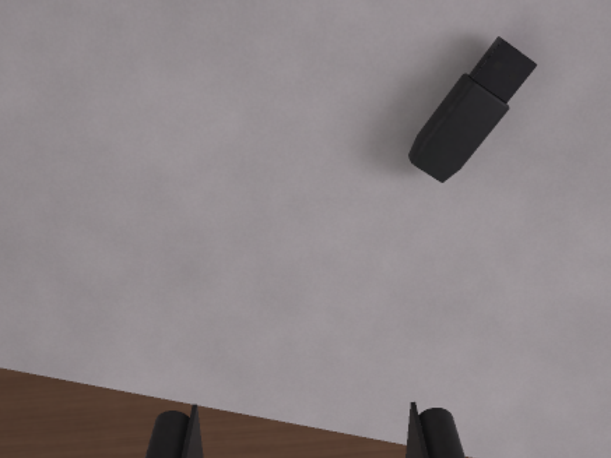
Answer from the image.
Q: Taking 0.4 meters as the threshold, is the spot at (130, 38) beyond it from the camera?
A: Nope.
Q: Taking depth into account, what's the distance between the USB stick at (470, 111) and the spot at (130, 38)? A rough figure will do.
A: 0.09 meters.
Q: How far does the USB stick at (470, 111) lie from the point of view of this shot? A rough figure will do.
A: 0.17 meters.
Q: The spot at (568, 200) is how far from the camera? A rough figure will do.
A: 0.19 meters.
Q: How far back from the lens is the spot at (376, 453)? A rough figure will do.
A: 0.24 meters.
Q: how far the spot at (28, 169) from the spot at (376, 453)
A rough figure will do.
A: 0.16 meters.
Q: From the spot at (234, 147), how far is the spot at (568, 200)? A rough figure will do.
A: 0.10 meters.
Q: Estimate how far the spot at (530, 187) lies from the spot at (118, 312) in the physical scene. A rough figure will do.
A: 0.14 meters.
